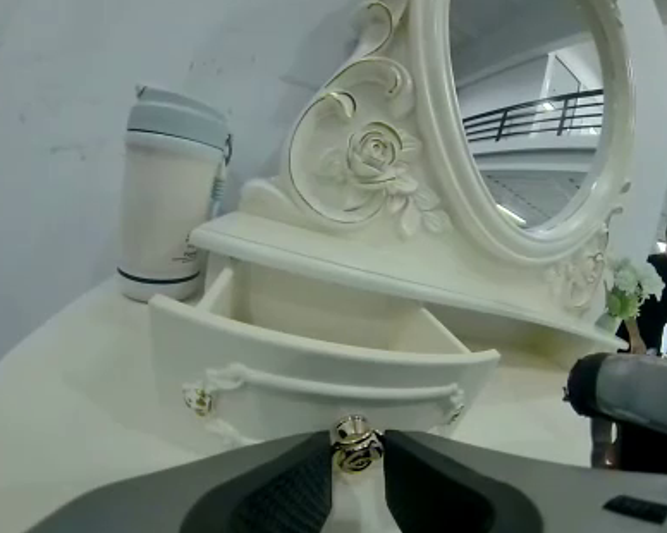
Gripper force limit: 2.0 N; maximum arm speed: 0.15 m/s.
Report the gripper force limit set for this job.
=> The gripper force limit is 2.0 N.
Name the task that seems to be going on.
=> Opening or closing a drawer
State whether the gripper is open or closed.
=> Mostly closed, around a knob
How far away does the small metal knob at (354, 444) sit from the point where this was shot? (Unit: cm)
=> 9.3 centimetres
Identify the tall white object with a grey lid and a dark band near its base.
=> A tumbler or drink bottle
